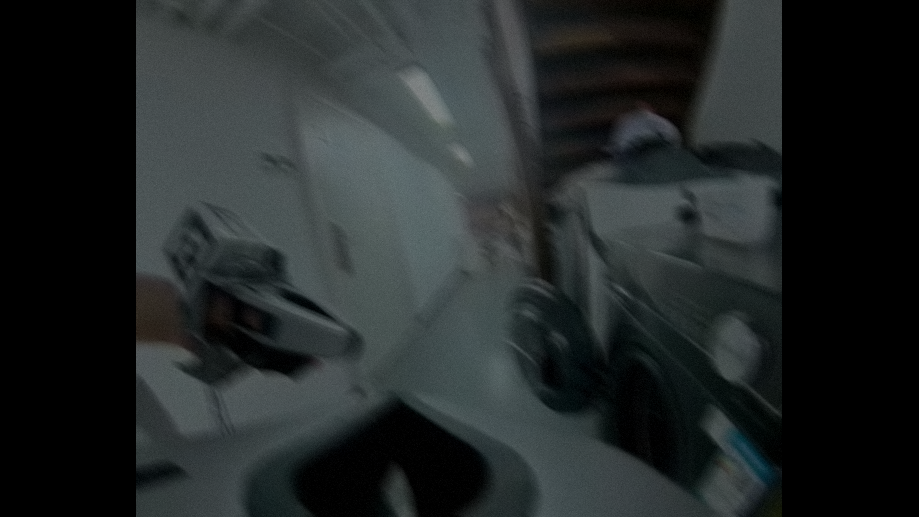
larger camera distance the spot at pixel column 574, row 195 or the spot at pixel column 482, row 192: the spot at pixel column 482, row 192
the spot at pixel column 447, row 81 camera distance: 256 centimeters
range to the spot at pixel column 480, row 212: 455 centimeters
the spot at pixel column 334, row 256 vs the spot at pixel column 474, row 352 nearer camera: the spot at pixel column 334, row 256
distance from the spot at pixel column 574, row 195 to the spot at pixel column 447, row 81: 242 centimeters
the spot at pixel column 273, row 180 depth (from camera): 99 centimeters
